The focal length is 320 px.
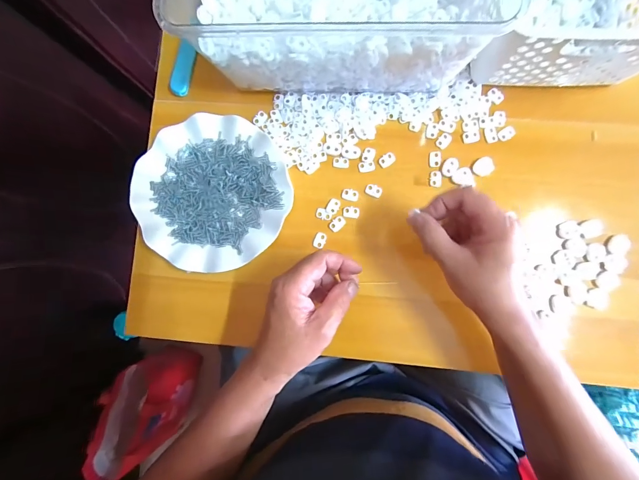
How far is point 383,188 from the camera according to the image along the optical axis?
38.9 cm

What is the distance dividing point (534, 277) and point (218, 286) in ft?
1.202

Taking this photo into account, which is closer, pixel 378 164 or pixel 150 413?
pixel 378 164

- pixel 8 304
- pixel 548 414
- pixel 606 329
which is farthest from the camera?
pixel 8 304

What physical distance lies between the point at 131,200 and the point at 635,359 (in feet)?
1.970

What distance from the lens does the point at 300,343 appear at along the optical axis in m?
0.283

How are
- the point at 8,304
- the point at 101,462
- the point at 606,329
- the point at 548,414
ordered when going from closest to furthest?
the point at 548,414
the point at 606,329
the point at 8,304
the point at 101,462

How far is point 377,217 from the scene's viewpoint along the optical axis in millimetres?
389

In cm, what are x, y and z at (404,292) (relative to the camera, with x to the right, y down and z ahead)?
(10.3, 6.3, 38.9)

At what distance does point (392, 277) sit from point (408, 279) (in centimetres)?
1.9

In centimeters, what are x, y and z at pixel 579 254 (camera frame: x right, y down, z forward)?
(29.3, 1.7, 36.5)

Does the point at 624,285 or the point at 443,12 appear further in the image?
the point at 624,285

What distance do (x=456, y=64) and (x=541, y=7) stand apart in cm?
16.9

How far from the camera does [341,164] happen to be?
39.4 centimetres

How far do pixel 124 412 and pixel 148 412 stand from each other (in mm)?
187

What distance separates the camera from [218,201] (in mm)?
389

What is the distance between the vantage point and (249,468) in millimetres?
315

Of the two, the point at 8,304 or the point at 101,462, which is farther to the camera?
the point at 101,462

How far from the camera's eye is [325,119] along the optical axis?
1.299 feet

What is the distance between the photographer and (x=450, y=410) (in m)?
0.425

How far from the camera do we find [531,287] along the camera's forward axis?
0.363 meters

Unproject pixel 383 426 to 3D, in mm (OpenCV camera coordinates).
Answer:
(65, 190, 328)

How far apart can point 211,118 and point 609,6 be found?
47.4 cm
